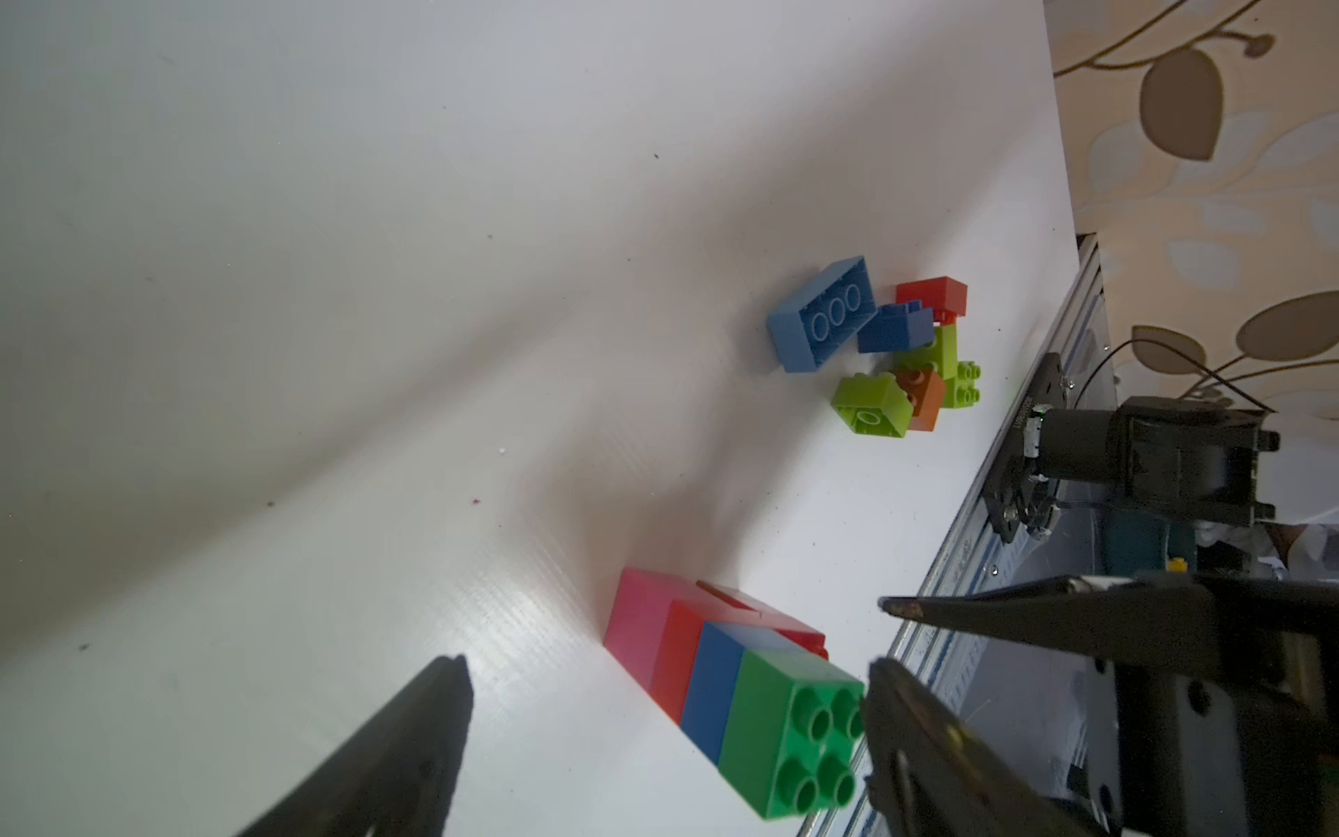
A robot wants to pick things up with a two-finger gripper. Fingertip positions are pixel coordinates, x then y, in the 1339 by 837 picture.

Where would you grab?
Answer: [[787, 386], [824, 243]]

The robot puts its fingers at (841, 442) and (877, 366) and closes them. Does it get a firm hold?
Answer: Yes

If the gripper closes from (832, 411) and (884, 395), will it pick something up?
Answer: No

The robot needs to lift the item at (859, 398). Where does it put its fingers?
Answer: [[858, 335], [865, 472]]

